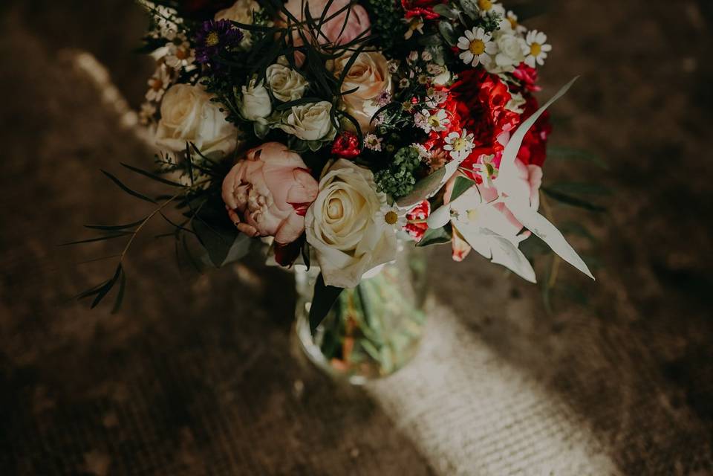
1. How far is the white rose at (349, 225) away from the pink rose at (269, 193)?
0.049m
2. Report the depth value at the white lily at (514, 205).
0.394m
3. Estimate the real-world distance between the red carnation at (483, 111) and the white lily at (514, 205).
0.058m
4. Find the distance between the red carnation at (483, 111) and the camera.
0.395m
5. Along the viewing direction, how far away is the white rose at (349, 225)?
0.386m
6. how far away is the white lily petal at (517, 143) from point (486, 85)
0.040m
